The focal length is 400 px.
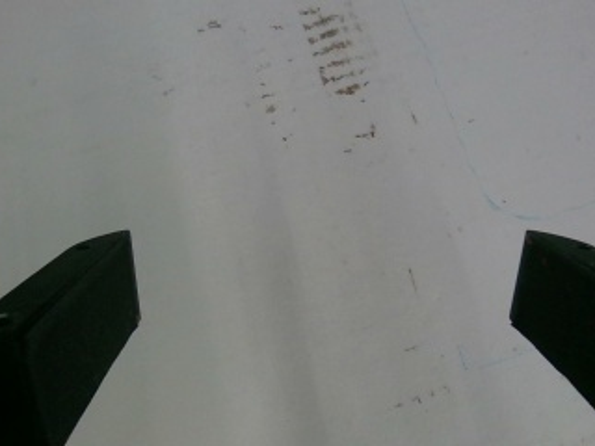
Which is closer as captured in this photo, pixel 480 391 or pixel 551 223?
pixel 480 391

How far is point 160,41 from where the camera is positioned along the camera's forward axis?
0.27m

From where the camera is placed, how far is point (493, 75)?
11.12 inches

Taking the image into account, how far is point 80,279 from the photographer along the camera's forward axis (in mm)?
71

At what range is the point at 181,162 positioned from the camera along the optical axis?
0.25 meters

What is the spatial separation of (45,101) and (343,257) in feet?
0.70

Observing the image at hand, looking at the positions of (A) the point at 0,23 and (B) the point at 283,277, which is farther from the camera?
(A) the point at 0,23

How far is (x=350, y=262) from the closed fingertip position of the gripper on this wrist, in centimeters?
13.6

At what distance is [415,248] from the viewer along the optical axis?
9.86 inches

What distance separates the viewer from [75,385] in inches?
2.69

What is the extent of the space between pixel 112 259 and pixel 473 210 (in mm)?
233

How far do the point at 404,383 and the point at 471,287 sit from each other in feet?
0.23

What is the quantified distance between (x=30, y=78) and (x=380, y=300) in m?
0.26

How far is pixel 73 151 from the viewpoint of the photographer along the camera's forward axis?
24.7cm

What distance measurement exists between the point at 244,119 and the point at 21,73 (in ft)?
0.49

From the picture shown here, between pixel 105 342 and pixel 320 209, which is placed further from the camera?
pixel 320 209

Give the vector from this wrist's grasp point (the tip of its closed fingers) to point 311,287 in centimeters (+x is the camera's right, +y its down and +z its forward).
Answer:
(0.2, 3.0, 12.7)

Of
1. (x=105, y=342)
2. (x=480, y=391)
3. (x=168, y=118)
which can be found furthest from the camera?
(x=168, y=118)

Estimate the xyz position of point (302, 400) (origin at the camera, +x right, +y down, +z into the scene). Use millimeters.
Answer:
(3, 99, 225)

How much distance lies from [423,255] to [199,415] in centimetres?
15.9

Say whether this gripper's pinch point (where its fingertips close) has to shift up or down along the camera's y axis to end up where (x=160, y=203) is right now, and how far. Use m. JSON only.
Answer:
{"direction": "up", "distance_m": 0.020}

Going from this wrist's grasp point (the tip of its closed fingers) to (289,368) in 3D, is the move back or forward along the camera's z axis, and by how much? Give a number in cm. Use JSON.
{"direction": "forward", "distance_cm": 11.6}

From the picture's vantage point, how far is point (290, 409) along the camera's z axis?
0.22m

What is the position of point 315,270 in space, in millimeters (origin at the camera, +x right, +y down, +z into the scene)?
(10, 28, 242)

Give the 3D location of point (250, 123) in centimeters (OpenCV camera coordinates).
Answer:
(-3.1, -6.4, 26.0)

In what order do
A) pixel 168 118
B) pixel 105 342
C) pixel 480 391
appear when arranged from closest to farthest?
pixel 105 342 < pixel 480 391 < pixel 168 118

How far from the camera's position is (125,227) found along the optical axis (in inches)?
9.40
